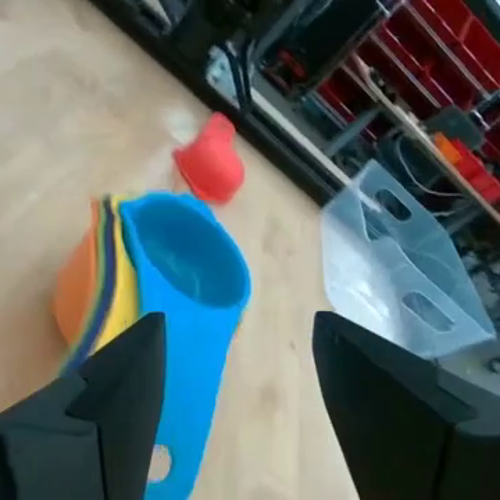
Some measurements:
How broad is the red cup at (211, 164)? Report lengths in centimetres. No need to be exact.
Best guess: 6 cm.
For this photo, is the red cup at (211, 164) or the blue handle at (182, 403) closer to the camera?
the blue handle
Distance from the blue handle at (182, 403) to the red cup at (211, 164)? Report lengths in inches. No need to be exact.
9 in
